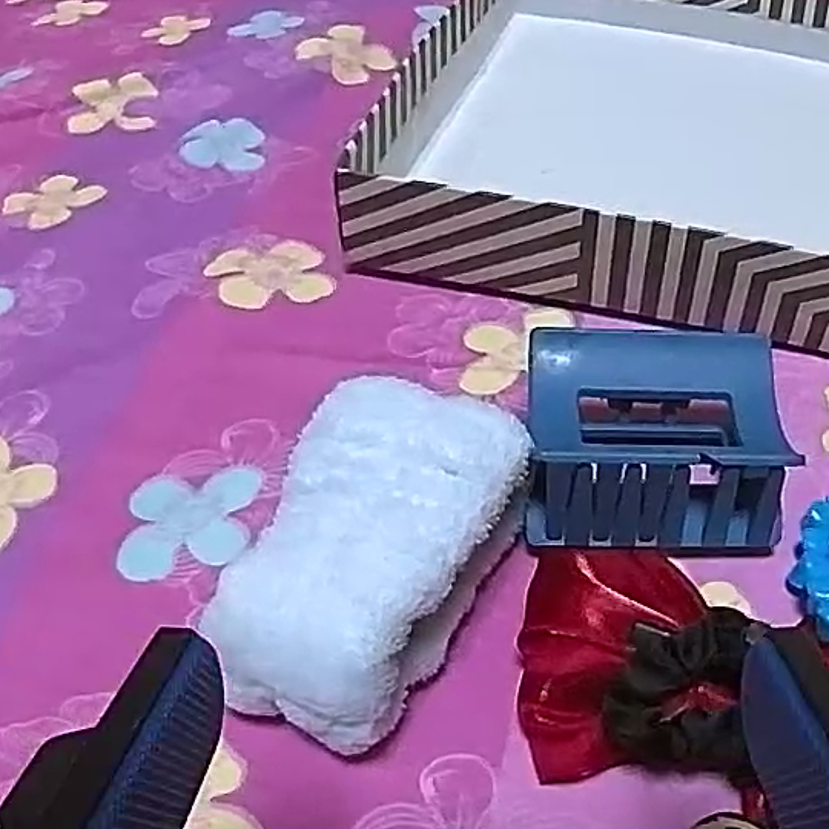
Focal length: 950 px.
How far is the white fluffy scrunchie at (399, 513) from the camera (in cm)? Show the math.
Actual size ≈ 8.0 cm
Opposite edges: (277, 715), (458, 396)
Size in the image = √((458 - 277)² + (715 - 396)²) = 367 px
Depth = focal length × actual size / size in the image = 950 × 8.0 / 367 = 20.7 cm
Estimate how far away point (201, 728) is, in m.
0.102
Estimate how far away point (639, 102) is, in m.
0.389
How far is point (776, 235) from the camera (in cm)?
32.4
